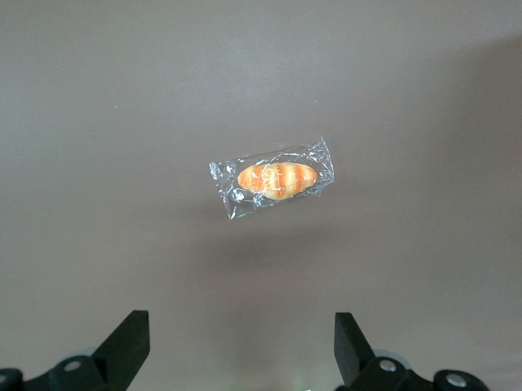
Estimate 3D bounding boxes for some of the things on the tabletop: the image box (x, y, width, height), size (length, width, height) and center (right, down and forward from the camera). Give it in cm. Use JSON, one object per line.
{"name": "plastic wrapped bread", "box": [210, 138, 124, 81], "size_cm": [20.1, 10.0, 2.7], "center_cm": [2.3, -2.8, 53.5]}

